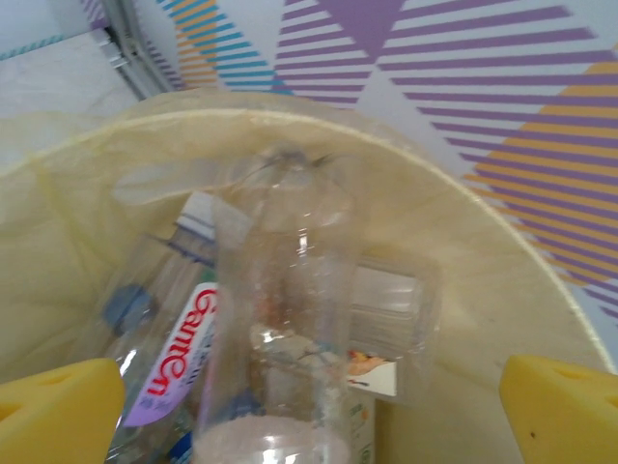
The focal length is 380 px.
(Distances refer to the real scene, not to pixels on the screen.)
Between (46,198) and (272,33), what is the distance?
23.2 cm

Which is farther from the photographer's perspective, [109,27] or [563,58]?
[109,27]

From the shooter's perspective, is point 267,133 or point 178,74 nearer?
point 267,133

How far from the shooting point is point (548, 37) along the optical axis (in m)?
0.155

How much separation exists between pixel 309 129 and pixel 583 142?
4.84 inches

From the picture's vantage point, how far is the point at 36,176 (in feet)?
0.418

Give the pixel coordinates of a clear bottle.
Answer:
[281,291]

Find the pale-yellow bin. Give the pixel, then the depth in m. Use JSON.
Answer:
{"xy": [463, 193], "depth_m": 0.151}

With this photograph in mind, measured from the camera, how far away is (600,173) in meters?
0.168

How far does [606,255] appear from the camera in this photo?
7.37 inches

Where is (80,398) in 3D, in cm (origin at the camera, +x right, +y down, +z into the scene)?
(-4.6, 3.4, 7.7)

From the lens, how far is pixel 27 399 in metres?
0.070

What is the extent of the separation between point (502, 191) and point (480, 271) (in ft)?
0.220

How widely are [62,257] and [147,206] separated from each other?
0.141 feet

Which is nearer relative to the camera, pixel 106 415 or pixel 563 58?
pixel 106 415

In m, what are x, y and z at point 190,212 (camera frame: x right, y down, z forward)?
(-0.051, -0.009, 0.169)

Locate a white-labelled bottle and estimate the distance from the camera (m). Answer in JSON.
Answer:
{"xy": [179, 359], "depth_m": 0.158}

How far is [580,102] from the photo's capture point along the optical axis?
0.520 ft

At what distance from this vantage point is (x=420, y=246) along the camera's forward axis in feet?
0.618

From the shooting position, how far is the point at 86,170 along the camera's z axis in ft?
0.462
